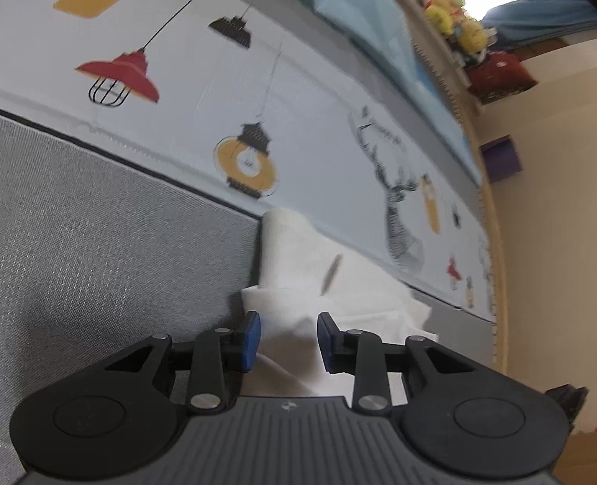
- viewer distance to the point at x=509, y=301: 1034 millimeters
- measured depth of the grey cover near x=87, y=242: 138 millimeters
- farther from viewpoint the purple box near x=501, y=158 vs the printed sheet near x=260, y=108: the purple box
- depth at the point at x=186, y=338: 165 millimeters
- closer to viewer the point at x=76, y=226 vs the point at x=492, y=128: the point at x=76, y=226
